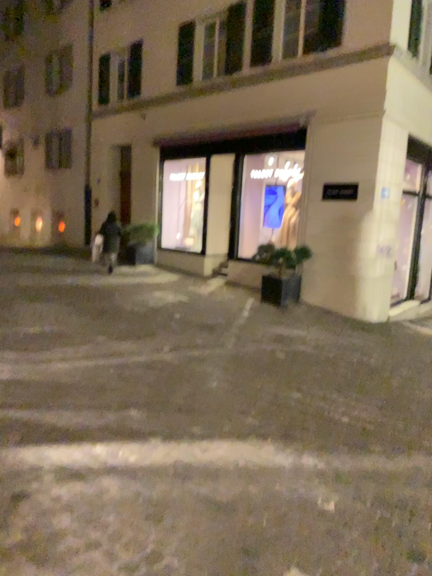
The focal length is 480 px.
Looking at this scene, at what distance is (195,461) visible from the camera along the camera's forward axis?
285 cm

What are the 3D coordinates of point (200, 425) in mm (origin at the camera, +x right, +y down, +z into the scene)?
(-107, 1030, 3439)

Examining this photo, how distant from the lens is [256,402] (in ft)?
13.5

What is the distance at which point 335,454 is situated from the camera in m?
3.20

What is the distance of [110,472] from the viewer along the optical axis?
2.61 meters

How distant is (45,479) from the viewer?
2469 millimetres

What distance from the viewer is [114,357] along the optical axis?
15.9 feet

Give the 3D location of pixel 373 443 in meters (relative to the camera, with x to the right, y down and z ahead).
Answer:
(1.16, 1.18, 3.50)

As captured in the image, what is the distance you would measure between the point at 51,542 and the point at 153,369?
2689 mm

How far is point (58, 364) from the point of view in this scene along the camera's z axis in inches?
176

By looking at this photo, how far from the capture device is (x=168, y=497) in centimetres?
241

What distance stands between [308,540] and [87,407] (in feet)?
6.30

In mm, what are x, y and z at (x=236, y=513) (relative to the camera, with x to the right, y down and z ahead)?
(103, 1122, 2326)

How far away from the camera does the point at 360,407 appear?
436 centimetres

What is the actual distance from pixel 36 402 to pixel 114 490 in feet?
4.47

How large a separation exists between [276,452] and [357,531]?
0.86 m
